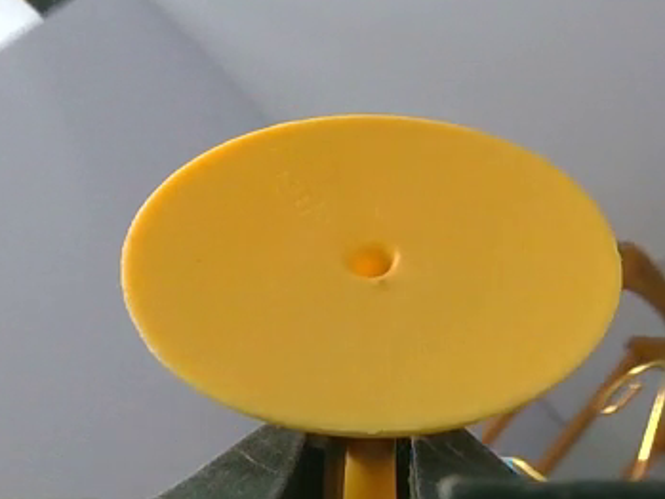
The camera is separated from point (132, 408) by 82.8 cm.
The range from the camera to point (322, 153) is 13.3 cm.
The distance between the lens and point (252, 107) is 100.3 cm.
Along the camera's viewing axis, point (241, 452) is 9.7 cm out.
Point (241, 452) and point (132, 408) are 77.3 cm apart.
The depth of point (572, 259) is 11.5 cm.
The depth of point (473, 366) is 10.1 cm.
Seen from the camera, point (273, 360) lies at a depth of 10.0 cm.
